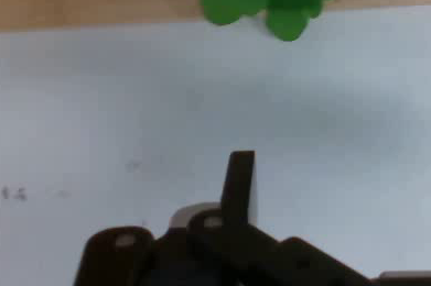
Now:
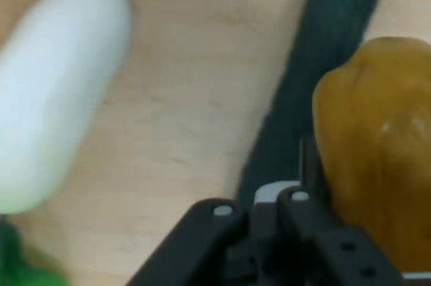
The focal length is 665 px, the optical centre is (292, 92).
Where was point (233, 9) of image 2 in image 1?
out of view
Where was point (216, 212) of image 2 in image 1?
on the gripper
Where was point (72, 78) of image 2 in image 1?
out of view
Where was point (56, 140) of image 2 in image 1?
out of view
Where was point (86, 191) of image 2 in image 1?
out of view
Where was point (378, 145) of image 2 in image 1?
out of view
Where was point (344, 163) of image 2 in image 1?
out of view
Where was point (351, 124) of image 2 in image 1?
out of view
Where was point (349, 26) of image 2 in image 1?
out of view
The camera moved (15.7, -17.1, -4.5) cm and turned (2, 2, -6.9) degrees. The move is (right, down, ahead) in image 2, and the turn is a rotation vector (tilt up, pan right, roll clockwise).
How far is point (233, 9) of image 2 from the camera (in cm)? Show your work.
Match in image 1: out of view, so can't triangulate
Depth by eye ≈ 36.7 cm
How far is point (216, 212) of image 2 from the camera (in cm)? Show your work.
Match in image 1: it moves with the camera, so can't triangulate
Depth by eye ≈ 14.2 cm
